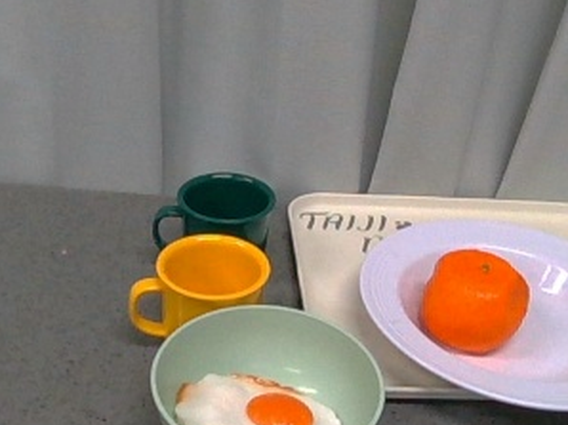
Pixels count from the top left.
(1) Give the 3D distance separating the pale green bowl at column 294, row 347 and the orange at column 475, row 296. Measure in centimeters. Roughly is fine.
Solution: Best guess: 13 cm.
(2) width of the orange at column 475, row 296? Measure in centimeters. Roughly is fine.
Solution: 7 cm wide.
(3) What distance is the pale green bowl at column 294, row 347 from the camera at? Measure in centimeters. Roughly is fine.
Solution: Estimated at 49 cm.
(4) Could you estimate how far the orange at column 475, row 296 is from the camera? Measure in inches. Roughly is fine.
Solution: The orange at column 475, row 296 sits about 21 in away.
